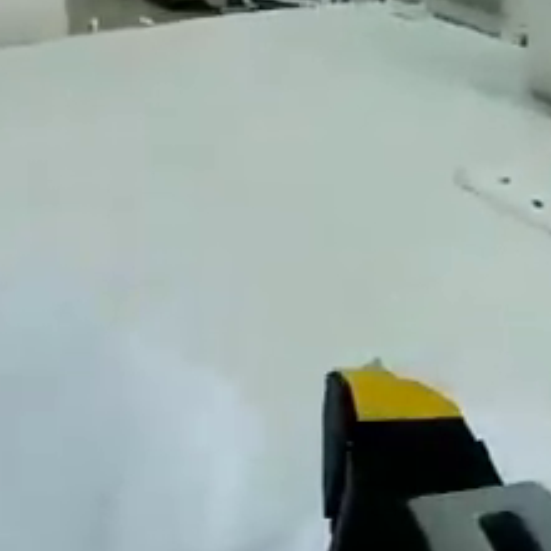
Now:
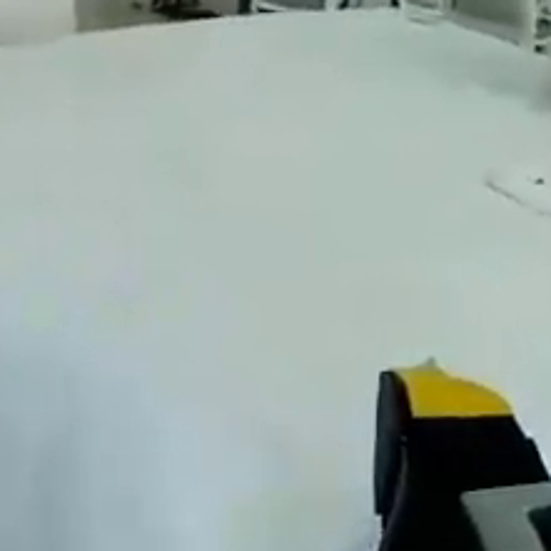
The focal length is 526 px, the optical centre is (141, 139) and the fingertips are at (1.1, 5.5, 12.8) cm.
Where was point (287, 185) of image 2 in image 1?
[282, 187]
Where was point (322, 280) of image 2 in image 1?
[313, 276]
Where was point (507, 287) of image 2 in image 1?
[471, 282]
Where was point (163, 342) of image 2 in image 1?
[179, 329]
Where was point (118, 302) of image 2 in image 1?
[137, 294]
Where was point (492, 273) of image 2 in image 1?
[458, 268]
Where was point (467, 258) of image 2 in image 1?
[437, 255]
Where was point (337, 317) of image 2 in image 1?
[325, 309]
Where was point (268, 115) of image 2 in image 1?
[263, 119]
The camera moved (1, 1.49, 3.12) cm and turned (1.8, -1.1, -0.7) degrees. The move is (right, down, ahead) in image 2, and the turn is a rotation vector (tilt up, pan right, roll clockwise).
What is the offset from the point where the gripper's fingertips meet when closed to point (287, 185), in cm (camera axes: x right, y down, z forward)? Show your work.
In image 1: (282, 187)
Lens distortion: small
With the camera's turn undone = (282, 187) rotated by (-1.8, 1.1, 0.7) degrees = (293, 206)
Parallax in y = 206 - 185 = 21 px
Pixels from centre = 206 - 139 = 67 px
Depth = (focal length * move down - pixels from centre * move ahead) / parallax = (526 * 1.49 - 67 * 3.12) / 21 = (783.74 - 209.04) / 21 = 574.7 / 21 = 27.4 cm
Right of the camera ≈ 7.9 cm
Down from the camera ≈ 2.5 cm
Offset = (right, down, depth) - fingertips = (7.9, 2.5, 27.4) - (1.1, 5.5, 12.8) = (6.8, -3.0, 14.6) cm
Between the fingers? no
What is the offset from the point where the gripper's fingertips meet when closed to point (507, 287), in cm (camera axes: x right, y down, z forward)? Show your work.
In image 1: (471, 282)
Lens distortion: too large to triangulate
Estimated depth ≈ 18.6 cm
Right of the camera ≈ 16.3 cm
Down from the camera ≈ 6.6 cm
Offset = (right, down, depth) - fingertips = (16.3, 6.6, 18.6) - (1.1, 5.5, 12.8) = (15.2, 1.1, 5.8) cm
Between the fingers? no
